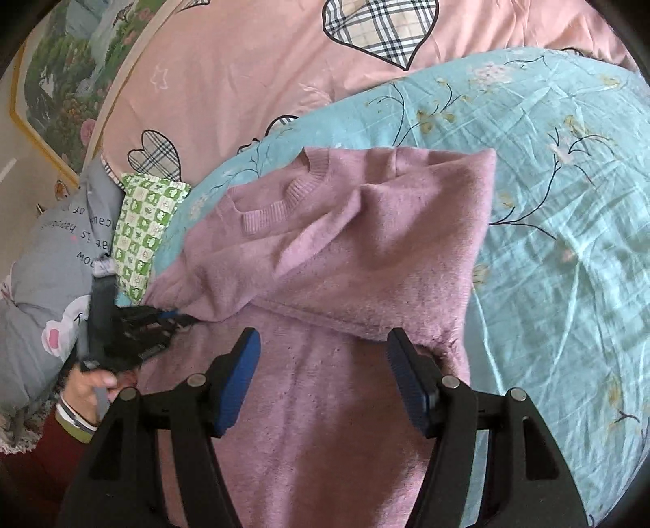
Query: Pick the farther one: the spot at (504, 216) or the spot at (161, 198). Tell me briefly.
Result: The spot at (161, 198) is further away.
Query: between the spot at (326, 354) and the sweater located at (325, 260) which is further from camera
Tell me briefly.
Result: the sweater located at (325, 260)
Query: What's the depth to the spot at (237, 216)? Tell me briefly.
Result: It's 13.4 inches away.
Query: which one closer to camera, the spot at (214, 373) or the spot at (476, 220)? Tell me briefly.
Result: It looks like the spot at (214, 373) is nearer.
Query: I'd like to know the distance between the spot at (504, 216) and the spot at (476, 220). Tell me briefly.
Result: Roughly 1.5 inches.
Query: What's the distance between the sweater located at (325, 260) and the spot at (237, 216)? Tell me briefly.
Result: 7.4 inches or so.
